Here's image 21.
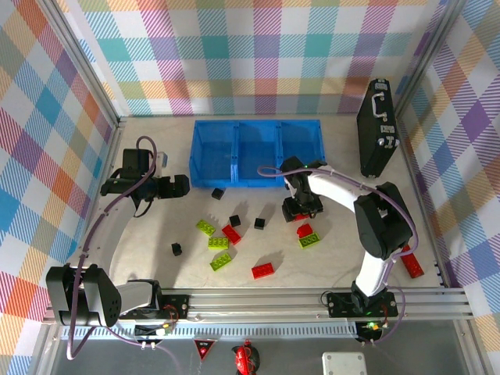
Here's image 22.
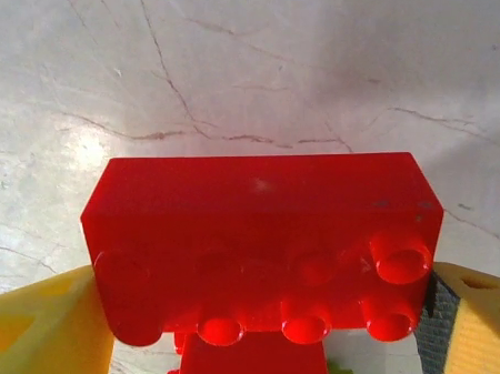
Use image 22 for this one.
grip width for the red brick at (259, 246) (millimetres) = 35
